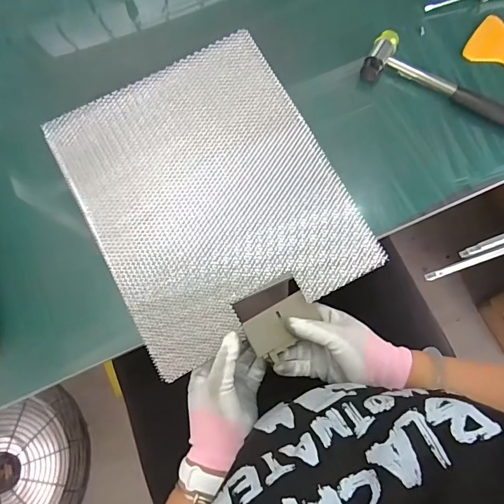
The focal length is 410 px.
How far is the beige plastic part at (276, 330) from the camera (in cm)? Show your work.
Edges: (251, 347), (317, 307)
True size: about 8.6 cm
Apparent size = sqrt((317 - 251)^2 + (347 - 307)^2) = 77 px
Depth = focal length * true size / apparent size = 410 * 8.6 / 77 = 45.8 cm
